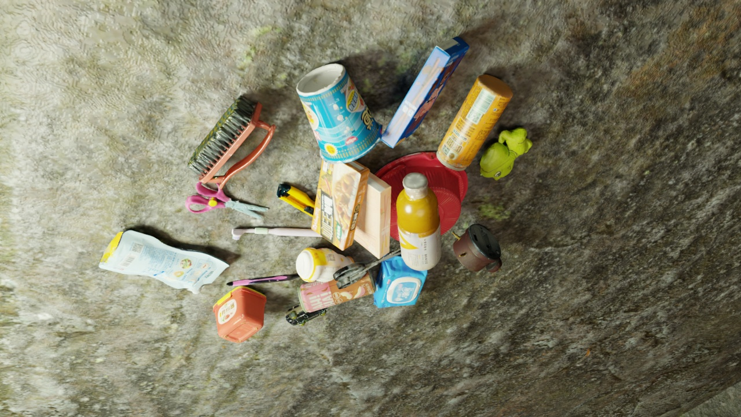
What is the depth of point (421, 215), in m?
0.810
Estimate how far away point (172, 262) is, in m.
0.894
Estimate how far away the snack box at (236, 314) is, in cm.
102.6
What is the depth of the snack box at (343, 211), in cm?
84.8
